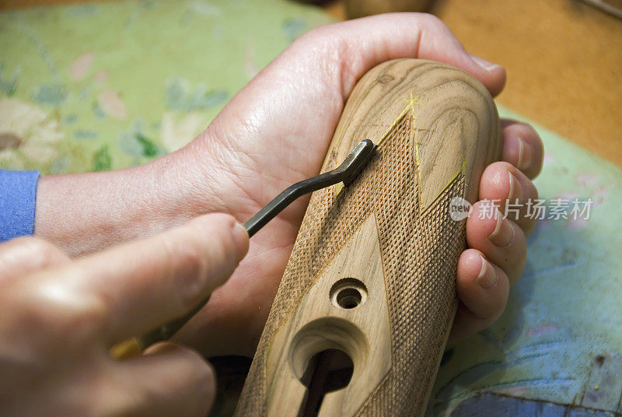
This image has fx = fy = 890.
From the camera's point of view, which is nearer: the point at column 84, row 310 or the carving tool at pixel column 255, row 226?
the point at column 84, row 310

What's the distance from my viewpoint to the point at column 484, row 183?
12.6 in

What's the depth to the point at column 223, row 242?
10.0 in

